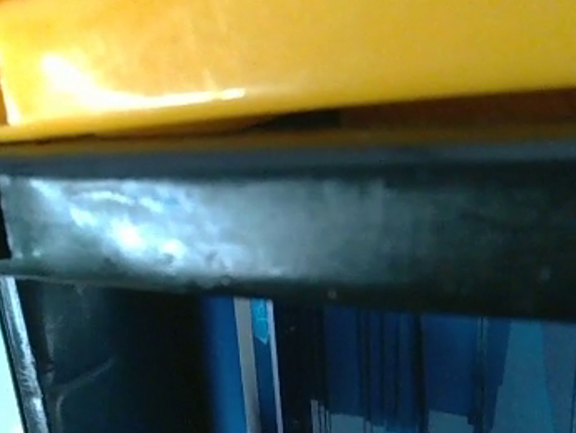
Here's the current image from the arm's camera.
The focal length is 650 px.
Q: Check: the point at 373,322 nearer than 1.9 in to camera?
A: no
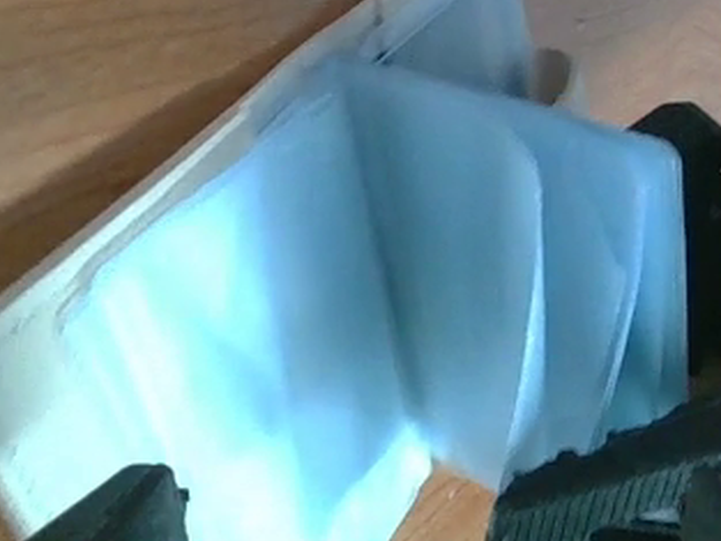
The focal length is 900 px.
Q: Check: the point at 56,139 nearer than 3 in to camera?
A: no
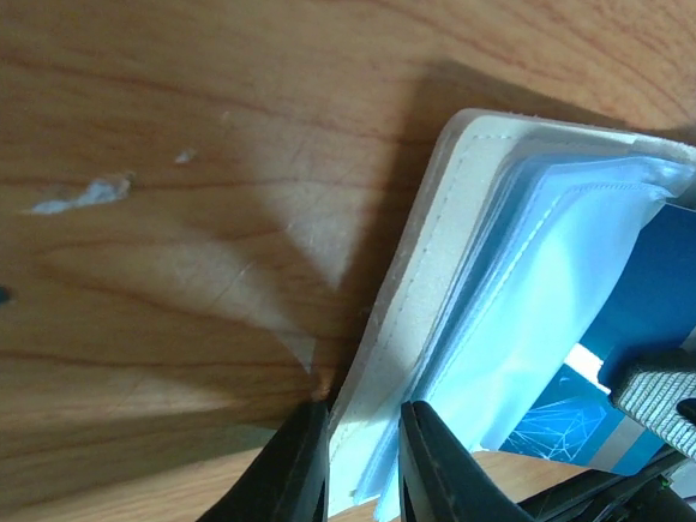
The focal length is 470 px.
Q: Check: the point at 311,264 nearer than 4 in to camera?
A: yes
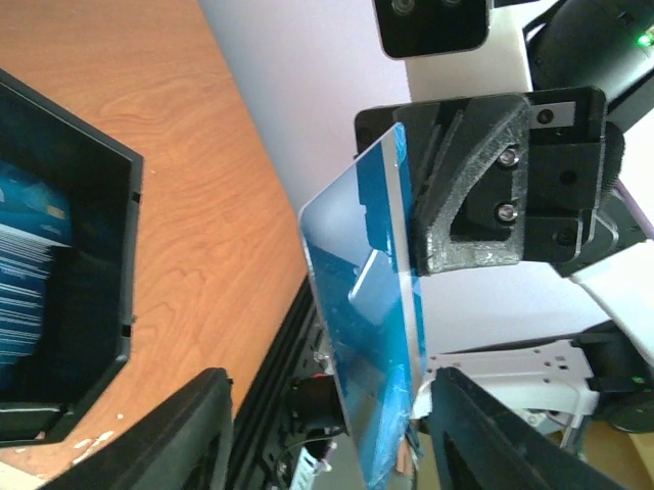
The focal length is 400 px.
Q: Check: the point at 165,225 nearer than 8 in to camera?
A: no
